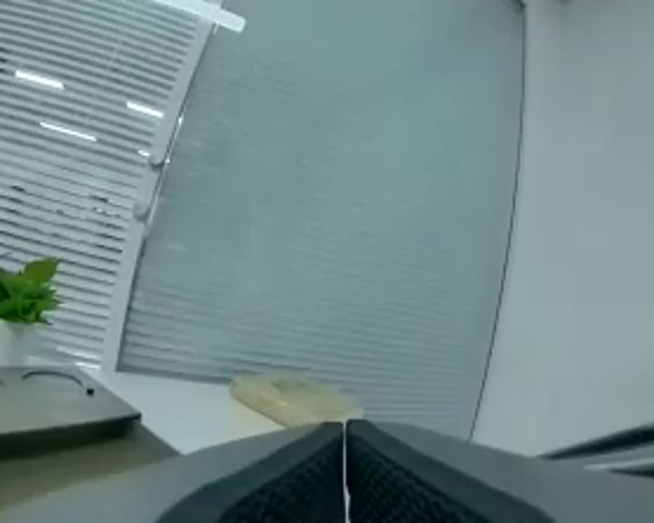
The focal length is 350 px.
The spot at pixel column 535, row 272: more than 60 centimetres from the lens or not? Yes.
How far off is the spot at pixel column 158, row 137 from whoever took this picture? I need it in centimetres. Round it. Approx. 67 centimetres.
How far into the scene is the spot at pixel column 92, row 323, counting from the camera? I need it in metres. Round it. Approx. 0.63 metres.
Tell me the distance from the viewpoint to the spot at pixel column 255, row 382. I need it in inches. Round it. Approx. 26 inches.
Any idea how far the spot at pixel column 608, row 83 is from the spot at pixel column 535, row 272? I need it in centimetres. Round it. Approx. 86 centimetres.
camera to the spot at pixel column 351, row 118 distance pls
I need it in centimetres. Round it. Approx. 88 centimetres.
